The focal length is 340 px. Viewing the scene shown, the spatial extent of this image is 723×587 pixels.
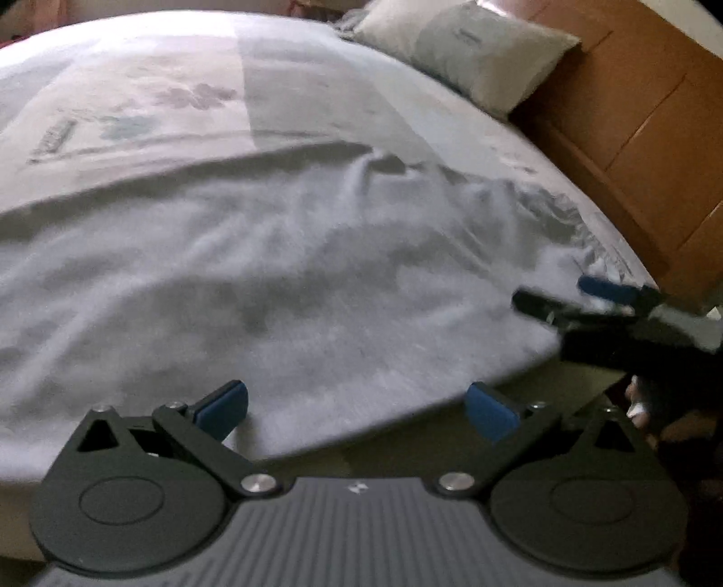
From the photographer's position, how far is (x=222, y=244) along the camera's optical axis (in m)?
0.199

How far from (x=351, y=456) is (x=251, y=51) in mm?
702

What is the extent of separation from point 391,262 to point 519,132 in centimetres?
75.2

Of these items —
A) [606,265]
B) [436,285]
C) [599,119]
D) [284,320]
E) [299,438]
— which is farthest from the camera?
[599,119]

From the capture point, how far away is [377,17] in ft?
2.695

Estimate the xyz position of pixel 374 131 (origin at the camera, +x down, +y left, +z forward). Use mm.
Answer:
(-223, -22, 392)

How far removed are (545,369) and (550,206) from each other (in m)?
0.232

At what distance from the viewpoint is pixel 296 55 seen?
54.1 cm

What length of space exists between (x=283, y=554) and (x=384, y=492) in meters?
0.025

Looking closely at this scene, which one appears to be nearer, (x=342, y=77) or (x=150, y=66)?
(x=150, y=66)

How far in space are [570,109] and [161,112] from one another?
0.908 m

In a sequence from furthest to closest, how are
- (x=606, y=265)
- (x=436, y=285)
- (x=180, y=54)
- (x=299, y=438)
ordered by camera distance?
(x=180, y=54) → (x=606, y=265) → (x=436, y=285) → (x=299, y=438)

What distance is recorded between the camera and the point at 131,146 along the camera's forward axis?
0.793 ft

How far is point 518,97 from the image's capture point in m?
0.674

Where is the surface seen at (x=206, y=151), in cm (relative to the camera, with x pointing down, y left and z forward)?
(-14.2, 14.0, 26.6)

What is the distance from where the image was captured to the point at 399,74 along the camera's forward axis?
26.60 inches

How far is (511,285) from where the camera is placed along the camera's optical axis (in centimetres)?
27.2

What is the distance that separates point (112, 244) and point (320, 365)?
155 millimetres

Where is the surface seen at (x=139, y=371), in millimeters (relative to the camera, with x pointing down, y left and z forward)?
(34, 108, 139)

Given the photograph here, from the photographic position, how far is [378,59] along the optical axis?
0.733 metres

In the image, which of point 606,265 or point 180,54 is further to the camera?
point 180,54

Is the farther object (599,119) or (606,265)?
(599,119)

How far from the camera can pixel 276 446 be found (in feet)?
0.465
